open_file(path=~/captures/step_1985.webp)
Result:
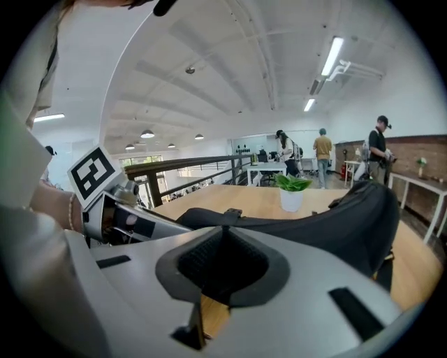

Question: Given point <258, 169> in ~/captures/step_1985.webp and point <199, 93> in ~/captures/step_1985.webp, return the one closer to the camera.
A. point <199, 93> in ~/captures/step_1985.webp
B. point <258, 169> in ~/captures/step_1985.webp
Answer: B. point <258, 169> in ~/captures/step_1985.webp

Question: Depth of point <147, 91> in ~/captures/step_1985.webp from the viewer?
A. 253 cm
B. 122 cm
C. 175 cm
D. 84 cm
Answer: A. 253 cm

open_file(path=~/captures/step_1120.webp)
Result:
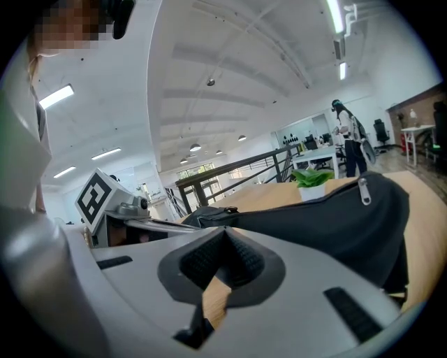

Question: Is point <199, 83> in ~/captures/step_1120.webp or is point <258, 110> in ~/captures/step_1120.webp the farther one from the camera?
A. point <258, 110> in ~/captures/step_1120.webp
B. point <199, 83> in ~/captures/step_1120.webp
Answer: A. point <258, 110> in ~/captures/step_1120.webp

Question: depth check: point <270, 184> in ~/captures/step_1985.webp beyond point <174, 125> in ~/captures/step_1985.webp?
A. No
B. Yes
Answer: A. No

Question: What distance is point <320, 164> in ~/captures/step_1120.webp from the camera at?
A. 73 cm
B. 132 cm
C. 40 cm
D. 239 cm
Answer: D. 239 cm

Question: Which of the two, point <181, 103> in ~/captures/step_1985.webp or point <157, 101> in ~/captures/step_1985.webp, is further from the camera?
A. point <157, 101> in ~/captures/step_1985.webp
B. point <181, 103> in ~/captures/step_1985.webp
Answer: B. point <181, 103> in ~/captures/step_1985.webp

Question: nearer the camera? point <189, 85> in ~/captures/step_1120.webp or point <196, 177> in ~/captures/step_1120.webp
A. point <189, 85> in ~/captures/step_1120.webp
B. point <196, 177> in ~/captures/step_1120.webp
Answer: B. point <196, 177> in ~/captures/step_1120.webp

